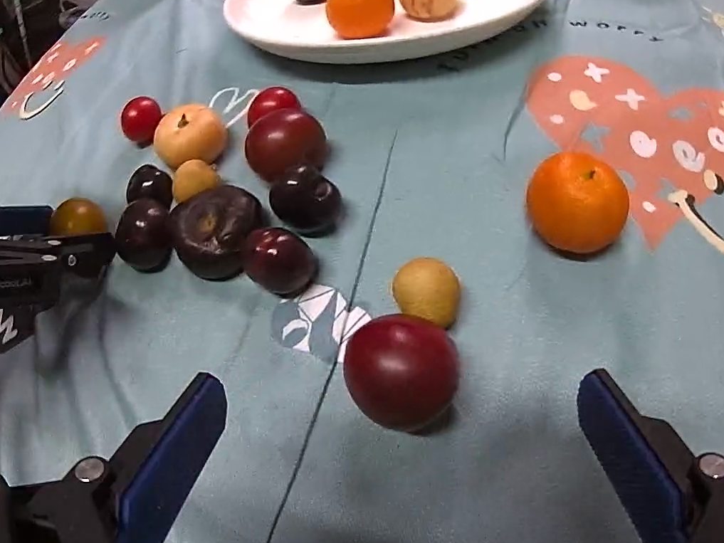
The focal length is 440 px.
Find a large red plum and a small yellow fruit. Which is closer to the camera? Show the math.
Large red plum: pixel (401, 371), depth ≈ 13.1 cm
Small yellow fruit: pixel (426, 291), depth ≈ 15.9 cm
Comparison: 13.1 < 15.9
Answer: large red plum
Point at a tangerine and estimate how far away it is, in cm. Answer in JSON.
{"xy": [359, 7], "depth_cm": 24.6}
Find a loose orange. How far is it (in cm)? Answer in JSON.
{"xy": [579, 200], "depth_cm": 16.1}
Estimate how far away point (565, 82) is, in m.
0.24
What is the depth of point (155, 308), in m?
0.19
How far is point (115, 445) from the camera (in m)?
0.15
